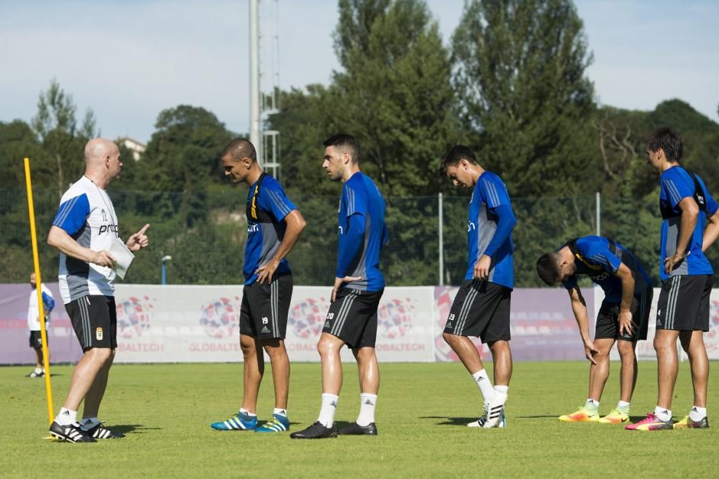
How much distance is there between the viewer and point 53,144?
148 ft

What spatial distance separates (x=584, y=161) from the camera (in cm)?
4807

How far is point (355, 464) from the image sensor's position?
6475mm

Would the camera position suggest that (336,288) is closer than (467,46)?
Yes

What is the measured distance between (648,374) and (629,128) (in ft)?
162

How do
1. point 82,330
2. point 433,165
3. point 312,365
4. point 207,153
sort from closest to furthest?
point 82,330, point 312,365, point 433,165, point 207,153

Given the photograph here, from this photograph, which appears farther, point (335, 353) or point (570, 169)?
point (570, 169)

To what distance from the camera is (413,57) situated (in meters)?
47.4

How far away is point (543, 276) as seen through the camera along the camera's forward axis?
9.46 metres

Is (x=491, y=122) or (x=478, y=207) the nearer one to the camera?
(x=478, y=207)

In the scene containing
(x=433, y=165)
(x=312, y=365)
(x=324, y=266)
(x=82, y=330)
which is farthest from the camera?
(x=433, y=165)

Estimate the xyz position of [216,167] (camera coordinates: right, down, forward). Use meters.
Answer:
(-10.02, -5.01, 77.79)

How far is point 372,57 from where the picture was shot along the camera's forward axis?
167 feet

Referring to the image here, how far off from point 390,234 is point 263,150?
34.7 feet

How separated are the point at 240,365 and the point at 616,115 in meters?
54.5

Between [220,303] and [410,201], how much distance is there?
21.0ft

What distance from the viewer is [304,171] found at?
5179 cm

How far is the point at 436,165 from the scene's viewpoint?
4649cm

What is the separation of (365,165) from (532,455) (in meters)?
41.2

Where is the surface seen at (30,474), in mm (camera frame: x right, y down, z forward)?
(-1826, 1302, 6168)

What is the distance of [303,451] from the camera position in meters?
7.07

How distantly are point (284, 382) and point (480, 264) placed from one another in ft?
5.84

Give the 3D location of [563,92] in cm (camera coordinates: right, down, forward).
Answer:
(893, -644, 4851)
